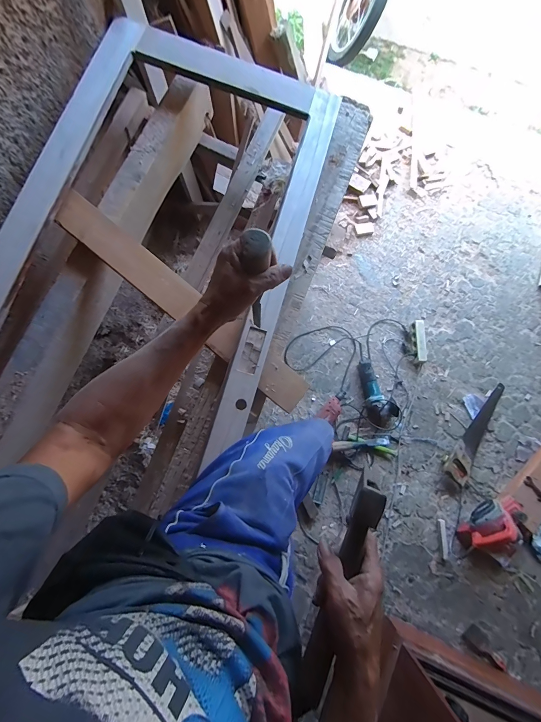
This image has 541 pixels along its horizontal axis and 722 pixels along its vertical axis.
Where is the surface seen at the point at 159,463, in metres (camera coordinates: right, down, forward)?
(-0.262, 0.243, 0.734)

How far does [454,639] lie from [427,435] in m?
0.761

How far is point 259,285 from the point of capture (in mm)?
389

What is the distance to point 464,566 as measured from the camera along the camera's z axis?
4.042ft

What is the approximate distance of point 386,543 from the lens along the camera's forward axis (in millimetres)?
1245

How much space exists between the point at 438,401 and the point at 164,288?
4.148 ft

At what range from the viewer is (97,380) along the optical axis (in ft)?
1.197

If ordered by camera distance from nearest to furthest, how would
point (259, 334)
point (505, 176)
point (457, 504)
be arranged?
point (259, 334) → point (457, 504) → point (505, 176)

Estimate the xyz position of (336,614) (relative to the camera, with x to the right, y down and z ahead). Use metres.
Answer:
(0.075, 0.288, 0.352)

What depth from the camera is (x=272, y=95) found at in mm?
765

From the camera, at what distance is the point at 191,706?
225 millimetres

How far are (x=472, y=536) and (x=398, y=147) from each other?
187.2 centimetres

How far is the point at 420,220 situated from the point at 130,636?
6.123 feet

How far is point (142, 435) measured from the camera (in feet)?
3.790

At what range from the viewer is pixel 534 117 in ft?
6.176

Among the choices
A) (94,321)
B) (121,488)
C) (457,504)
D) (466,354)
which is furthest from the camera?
(466,354)

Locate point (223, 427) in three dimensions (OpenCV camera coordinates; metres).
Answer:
(-0.092, 0.131, 0.608)

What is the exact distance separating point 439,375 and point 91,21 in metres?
1.662

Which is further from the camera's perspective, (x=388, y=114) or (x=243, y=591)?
(x=388, y=114)

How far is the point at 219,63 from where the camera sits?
774mm

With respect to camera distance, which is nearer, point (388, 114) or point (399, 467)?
point (399, 467)

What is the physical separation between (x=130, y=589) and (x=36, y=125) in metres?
0.981

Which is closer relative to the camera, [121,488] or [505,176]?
[121,488]
